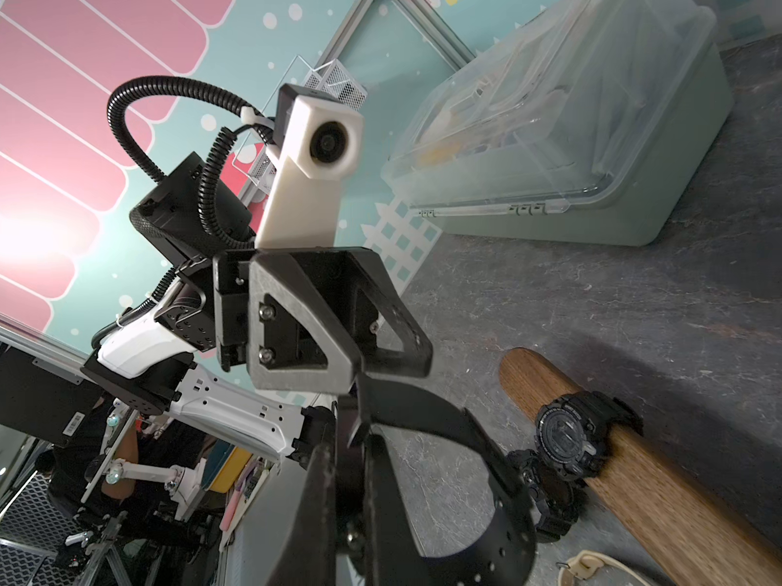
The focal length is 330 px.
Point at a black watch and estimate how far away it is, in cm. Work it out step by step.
Position in the image: (573, 422)
Endpoints: (546, 462), (616, 398)
Span in pixels = sqrt((616 - 546)^2 + (462 - 398)^2) = 95 px
Physical span: about 7.3 cm
Distance from the camera = focal length * physical span / span in pixels = 330 * 7.3 / 95 = 25.4 cm
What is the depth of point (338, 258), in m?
0.191
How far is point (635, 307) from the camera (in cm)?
35.5
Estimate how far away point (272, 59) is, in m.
0.687
